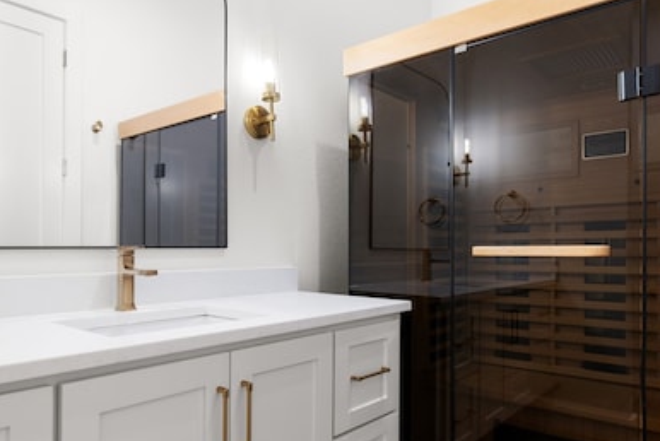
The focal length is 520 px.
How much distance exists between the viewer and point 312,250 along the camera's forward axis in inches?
82.3

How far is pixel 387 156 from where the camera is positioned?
1.90 metres

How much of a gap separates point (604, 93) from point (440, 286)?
74cm

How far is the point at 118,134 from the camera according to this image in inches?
60.0

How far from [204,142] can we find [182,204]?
230mm

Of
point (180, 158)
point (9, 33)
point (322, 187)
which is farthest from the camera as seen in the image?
point (322, 187)

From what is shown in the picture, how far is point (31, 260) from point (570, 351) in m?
1.48

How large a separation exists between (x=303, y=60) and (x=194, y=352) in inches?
54.9

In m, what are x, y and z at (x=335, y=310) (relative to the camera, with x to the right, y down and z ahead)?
(0.02, 0.25, 1.45)

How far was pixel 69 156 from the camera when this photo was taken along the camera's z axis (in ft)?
4.66

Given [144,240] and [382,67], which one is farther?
[382,67]

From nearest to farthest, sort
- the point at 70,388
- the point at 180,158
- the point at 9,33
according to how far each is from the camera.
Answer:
the point at 70,388 → the point at 9,33 → the point at 180,158

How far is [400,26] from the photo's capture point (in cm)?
261

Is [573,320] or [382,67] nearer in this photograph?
[573,320]

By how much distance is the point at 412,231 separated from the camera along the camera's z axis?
1.81 meters

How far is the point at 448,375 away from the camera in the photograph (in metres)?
1.71

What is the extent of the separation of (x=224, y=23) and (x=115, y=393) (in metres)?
1.33

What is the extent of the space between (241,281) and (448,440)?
0.88 metres

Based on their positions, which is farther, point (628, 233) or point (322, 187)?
point (322, 187)

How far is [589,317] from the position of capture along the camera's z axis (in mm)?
1423

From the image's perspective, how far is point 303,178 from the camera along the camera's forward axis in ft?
6.79

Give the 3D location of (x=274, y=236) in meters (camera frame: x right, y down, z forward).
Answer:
(-0.21, 0.06, 1.95)

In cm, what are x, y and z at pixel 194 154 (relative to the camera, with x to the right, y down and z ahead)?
(-44, -21, 172)
